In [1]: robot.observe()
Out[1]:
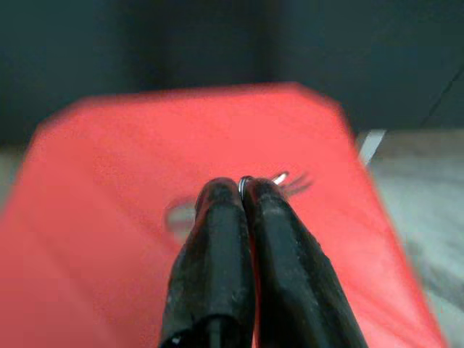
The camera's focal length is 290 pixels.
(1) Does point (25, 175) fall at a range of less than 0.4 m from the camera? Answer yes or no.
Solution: yes
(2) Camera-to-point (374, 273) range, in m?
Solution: 0.153
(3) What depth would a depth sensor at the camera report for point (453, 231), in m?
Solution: 0.619
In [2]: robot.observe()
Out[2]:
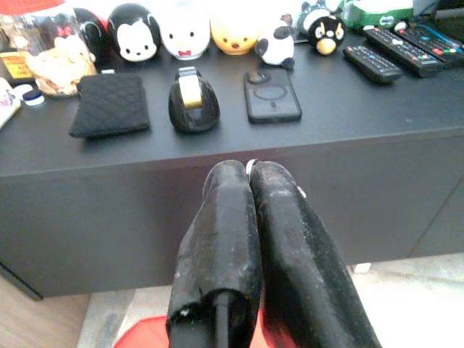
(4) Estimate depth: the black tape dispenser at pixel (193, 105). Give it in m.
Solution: 0.374
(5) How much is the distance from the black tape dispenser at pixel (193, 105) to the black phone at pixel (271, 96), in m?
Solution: 0.122
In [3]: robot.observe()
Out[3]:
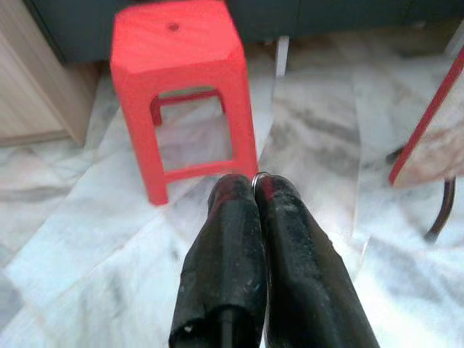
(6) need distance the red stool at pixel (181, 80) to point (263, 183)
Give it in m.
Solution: 0.536
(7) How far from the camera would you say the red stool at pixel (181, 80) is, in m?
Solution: 0.576
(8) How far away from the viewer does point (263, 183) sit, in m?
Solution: 0.085
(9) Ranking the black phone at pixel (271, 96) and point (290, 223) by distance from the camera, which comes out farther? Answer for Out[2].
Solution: black phone at pixel (271, 96)
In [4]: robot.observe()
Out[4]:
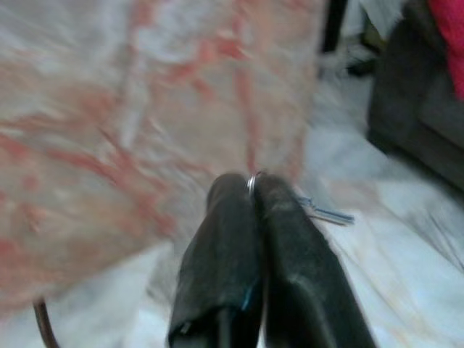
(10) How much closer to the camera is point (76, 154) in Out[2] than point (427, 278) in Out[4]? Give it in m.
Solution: 0.433
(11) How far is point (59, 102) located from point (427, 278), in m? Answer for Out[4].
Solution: 0.970
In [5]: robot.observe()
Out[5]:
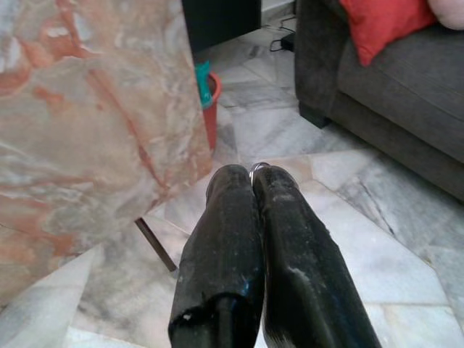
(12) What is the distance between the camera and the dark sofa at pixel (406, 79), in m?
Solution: 0.737
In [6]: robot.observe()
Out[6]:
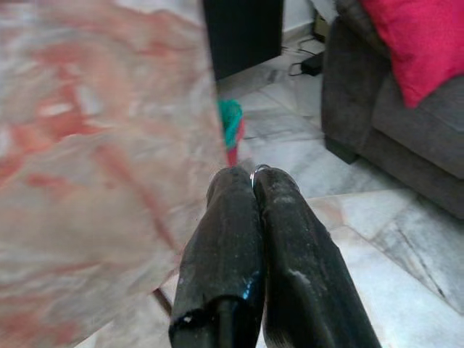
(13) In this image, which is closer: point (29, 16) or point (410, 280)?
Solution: point (29, 16)
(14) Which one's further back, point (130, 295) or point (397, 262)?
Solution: point (397, 262)
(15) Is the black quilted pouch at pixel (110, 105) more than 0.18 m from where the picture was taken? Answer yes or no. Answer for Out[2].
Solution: yes
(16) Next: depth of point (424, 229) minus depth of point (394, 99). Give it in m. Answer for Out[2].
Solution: 0.081
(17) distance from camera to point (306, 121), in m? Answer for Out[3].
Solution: 1.034
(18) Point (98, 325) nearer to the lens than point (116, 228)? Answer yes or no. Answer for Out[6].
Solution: no
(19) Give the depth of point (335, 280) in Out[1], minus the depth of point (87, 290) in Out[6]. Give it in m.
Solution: -0.393
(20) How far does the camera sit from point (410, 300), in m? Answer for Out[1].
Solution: 0.145
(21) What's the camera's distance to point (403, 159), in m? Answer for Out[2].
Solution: 0.383
